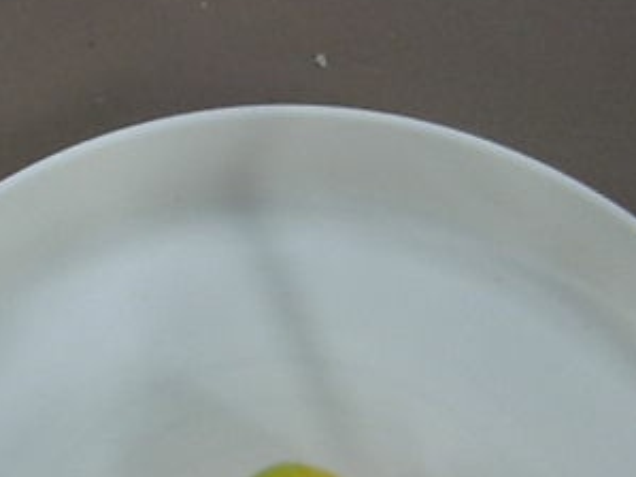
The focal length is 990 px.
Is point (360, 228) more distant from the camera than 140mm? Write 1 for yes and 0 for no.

1

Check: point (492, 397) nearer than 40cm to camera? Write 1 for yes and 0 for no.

1

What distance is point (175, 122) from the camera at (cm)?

about 17.1cm

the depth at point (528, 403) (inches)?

about 7.0in

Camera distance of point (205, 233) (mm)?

about 176mm

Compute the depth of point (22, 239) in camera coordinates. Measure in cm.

about 16.9cm

